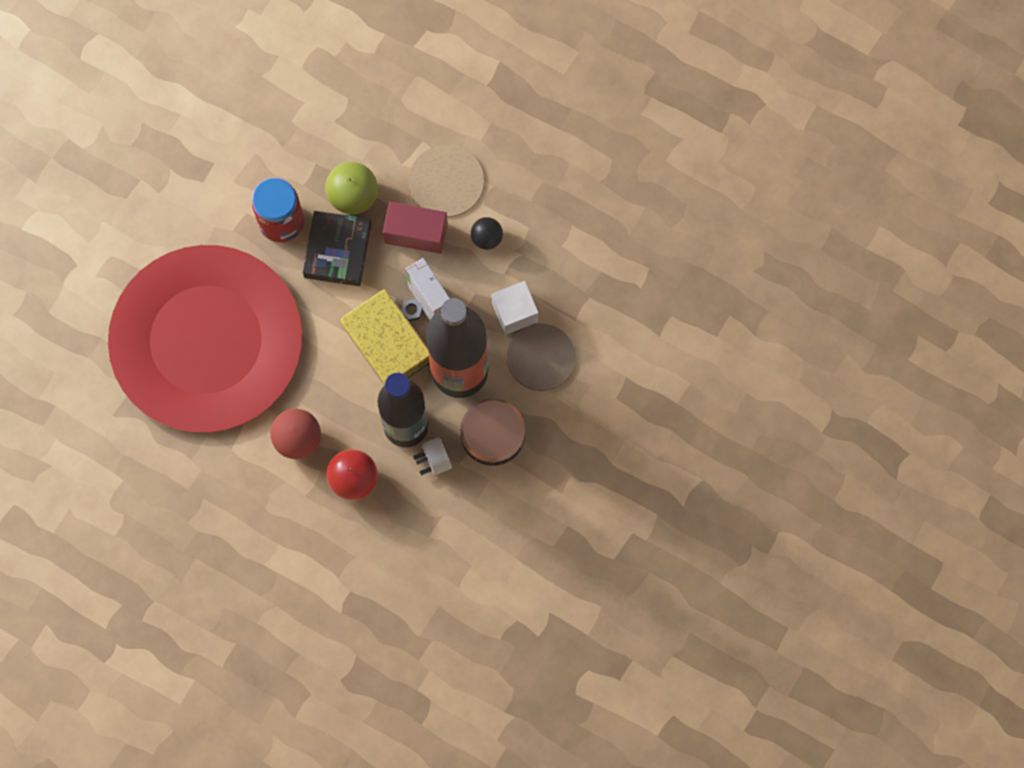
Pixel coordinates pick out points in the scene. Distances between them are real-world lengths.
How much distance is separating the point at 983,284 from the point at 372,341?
0.82 metres

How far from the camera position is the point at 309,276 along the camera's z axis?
10.783 ft

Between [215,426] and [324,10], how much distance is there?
23.89 inches

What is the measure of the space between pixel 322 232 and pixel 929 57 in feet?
2.84

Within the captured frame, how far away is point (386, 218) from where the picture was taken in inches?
128.61

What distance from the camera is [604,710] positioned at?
3.16 meters

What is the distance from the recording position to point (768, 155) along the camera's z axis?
3.34 meters

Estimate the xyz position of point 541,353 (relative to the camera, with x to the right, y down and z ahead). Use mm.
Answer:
(39, -41, 3270)

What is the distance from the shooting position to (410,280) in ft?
10.61

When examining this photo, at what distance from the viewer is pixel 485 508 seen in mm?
3225

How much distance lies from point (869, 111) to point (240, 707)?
1166 millimetres

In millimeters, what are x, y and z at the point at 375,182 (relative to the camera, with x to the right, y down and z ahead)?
(-183, -270, 3284)

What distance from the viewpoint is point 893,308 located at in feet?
10.78

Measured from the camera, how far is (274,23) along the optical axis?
11.116 feet
